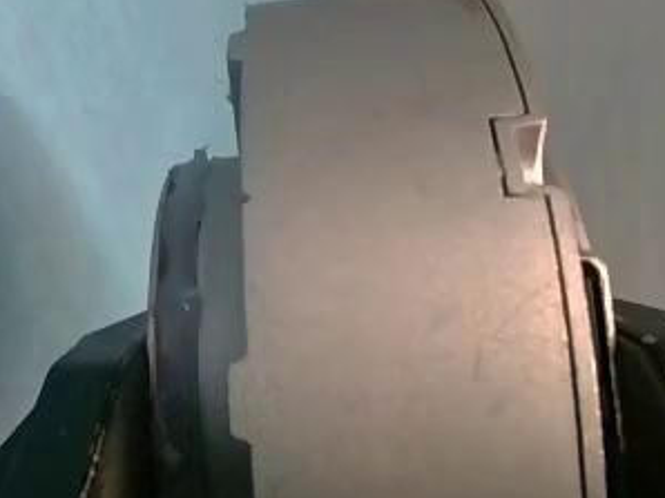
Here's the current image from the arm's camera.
Tell me how far it is between the housing at (398, 380) and the spot at pixel (451, 195). In cm, please.
1.7
At what distance from the camera does the spot at pixel (224, 425) appear? In cm, please.
7.8
distance camera the housing at (398, 380)
In cm, please.
7.2
Along the viewing direction, how far away is the spot at pixel (280, 217)? In cm, please.
7.6
